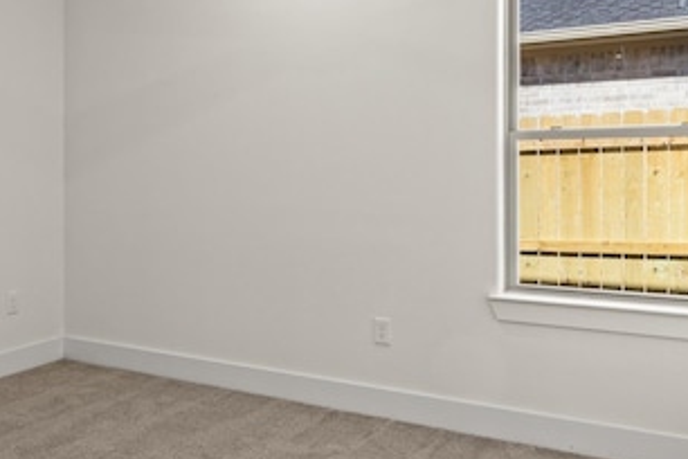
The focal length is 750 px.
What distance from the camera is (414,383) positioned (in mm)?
3653

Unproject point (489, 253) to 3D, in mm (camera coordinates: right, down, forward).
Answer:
(617, 98, 3495)

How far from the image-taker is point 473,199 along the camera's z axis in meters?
3.49

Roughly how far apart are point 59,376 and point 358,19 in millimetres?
2540

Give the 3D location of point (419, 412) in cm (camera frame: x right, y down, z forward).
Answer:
(32, 84, 363)

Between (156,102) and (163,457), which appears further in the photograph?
(156,102)

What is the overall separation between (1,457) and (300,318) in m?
1.58

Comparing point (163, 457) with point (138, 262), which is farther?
point (138, 262)

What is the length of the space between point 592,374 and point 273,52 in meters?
2.10

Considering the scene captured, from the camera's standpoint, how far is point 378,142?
12.0 feet

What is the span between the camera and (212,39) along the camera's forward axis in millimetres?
4003

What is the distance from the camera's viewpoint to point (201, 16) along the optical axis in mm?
4023

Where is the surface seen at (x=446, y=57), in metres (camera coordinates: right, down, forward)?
(0.45, -0.78, 3.50)

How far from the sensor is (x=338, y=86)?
3718 mm

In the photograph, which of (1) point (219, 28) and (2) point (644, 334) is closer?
(2) point (644, 334)

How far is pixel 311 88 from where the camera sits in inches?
149

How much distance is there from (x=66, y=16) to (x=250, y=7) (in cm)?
133

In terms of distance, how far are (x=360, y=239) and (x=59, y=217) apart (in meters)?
1.97

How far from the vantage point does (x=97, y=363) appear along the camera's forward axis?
4.37 meters

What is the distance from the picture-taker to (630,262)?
347 cm

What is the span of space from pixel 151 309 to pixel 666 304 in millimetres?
2561
